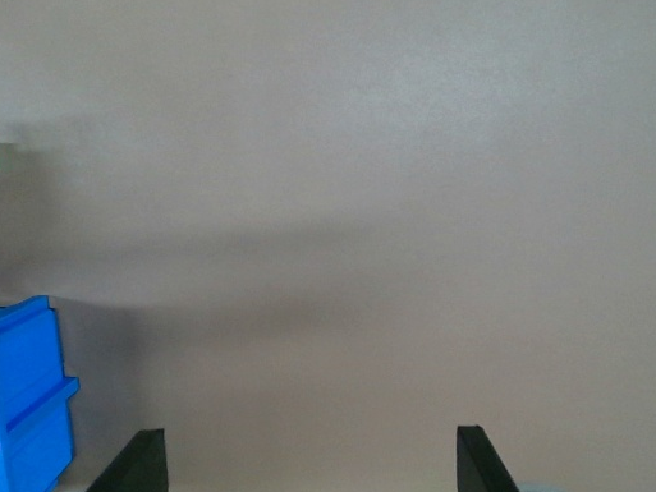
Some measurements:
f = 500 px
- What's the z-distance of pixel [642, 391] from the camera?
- 62 centimetres
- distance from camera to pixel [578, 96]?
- 55 centimetres
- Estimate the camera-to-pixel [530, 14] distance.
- 54 centimetres
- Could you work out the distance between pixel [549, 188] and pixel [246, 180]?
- 36 centimetres
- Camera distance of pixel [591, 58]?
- 54 centimetres
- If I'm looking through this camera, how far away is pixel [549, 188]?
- 58 centimetres
